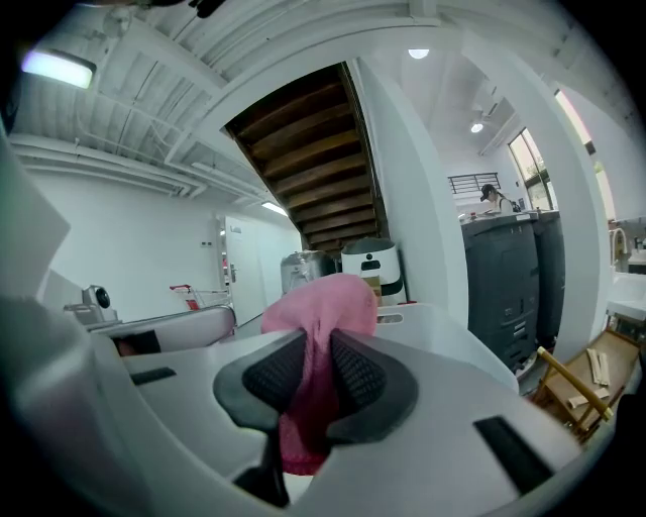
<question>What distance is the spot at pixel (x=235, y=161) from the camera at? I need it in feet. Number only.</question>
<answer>5.2</answer>
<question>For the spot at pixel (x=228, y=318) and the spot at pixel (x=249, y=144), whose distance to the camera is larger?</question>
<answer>spot at pixel (x=249, y=144)</answer>
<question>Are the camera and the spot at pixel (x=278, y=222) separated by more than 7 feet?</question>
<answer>yes</answer>
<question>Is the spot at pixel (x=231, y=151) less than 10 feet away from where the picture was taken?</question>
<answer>yes</answer>
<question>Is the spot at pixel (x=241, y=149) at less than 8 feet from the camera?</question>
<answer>yes</answer>
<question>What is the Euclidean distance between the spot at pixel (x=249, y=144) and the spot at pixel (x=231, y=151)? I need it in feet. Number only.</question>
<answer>0.8</answer>
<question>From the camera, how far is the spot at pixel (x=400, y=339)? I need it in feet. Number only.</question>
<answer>1.3</answer>
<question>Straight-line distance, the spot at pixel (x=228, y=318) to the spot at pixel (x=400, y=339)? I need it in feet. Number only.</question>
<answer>1.5</answer>
